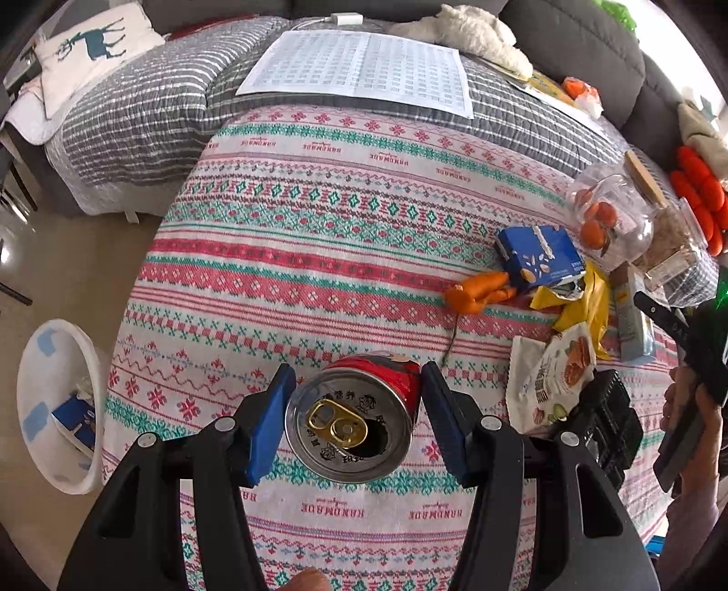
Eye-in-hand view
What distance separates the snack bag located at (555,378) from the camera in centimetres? about 18.6 centimetres
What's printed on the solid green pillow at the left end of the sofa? The pillow there is white rather than green, and it has a dark antlered animal printed on it.
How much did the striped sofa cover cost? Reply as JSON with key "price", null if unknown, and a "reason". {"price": null, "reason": "can't tell the cost from a photo"}
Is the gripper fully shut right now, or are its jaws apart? It's open, with the jaws apart on either side of a can.
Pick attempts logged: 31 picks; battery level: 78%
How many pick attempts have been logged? 31 picks have been logged.
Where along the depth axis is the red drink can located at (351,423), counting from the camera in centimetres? about 9.0 centimetres
